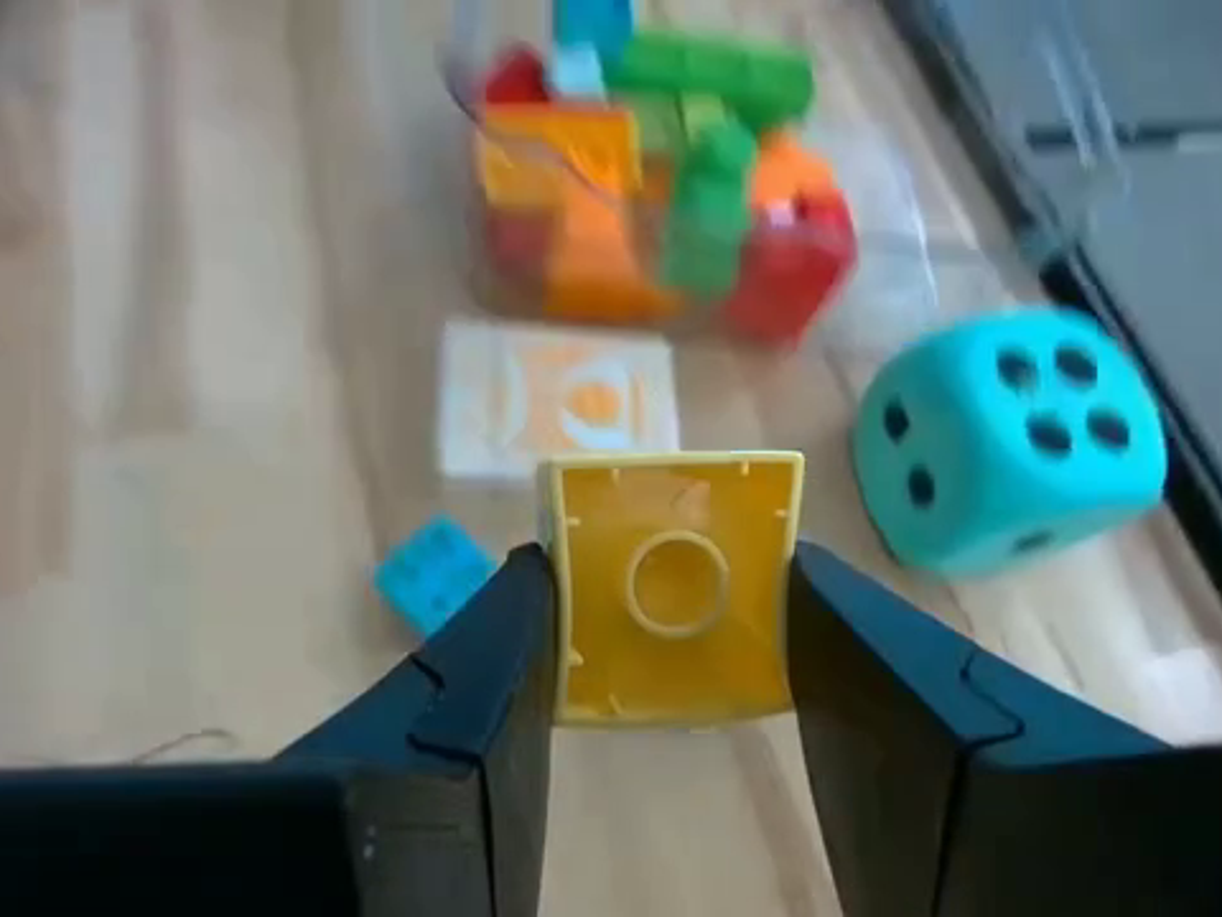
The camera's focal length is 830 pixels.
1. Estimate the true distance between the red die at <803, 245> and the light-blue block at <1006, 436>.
Somewhere around 10.3 cm.
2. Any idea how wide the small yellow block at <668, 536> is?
Something like 2.6 cm.
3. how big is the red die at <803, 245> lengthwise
around 6.5 cm
